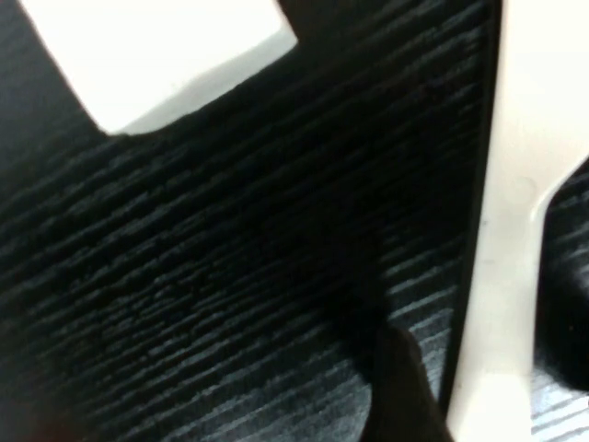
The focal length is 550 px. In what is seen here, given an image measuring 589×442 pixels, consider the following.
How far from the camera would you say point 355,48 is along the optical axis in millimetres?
122

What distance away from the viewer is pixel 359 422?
5.44 inches

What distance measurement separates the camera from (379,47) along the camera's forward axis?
0.121m

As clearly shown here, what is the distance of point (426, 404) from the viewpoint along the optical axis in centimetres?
8.1

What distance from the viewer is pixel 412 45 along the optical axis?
121 millimetres

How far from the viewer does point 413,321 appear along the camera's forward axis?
0.133 meters

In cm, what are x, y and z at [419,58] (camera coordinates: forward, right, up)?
(12.1, 2.8, 3.7)

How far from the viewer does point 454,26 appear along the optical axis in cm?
12.0

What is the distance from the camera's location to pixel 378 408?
8.0 centimetres

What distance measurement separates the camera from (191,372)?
5.45 inches
